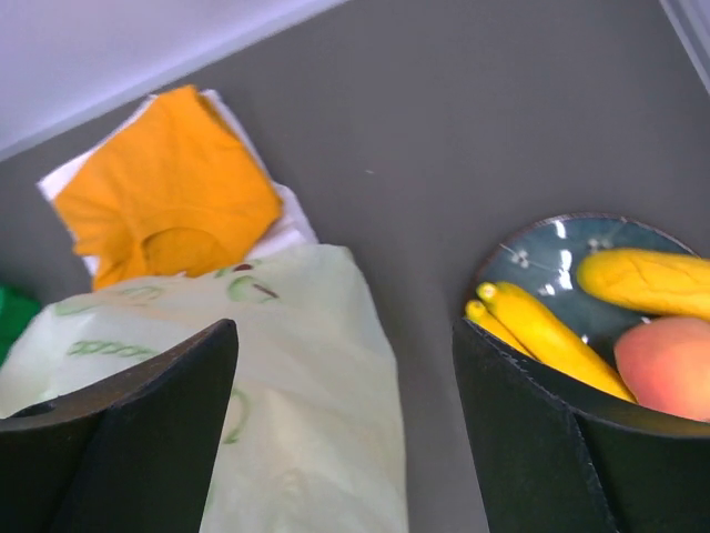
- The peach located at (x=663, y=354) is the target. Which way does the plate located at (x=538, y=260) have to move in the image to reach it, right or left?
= right
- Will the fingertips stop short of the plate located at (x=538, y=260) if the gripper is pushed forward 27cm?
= no
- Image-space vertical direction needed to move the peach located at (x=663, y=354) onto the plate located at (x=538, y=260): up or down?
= up
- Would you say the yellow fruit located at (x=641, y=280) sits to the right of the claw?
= yes
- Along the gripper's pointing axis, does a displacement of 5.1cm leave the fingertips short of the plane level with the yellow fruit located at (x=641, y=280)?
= yes
